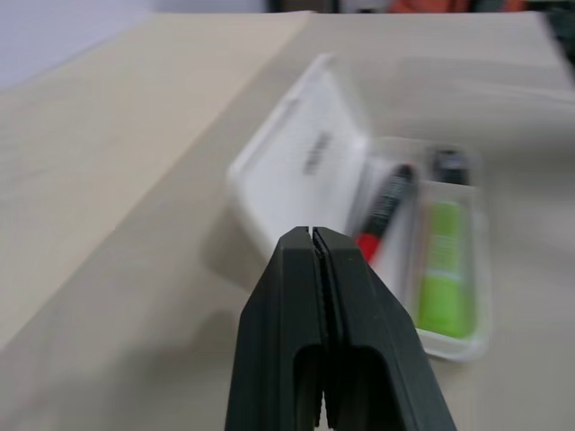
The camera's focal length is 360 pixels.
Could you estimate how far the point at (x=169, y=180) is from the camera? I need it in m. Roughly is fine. 0.35 m.
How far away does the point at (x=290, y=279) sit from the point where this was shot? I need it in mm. 68 mm.
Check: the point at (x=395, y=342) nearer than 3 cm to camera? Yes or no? No.
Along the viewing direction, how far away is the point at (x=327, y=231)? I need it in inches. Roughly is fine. 3 in.
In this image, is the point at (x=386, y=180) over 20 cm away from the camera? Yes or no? Yes.
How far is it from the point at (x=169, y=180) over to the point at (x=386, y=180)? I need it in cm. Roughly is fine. 21 cm.
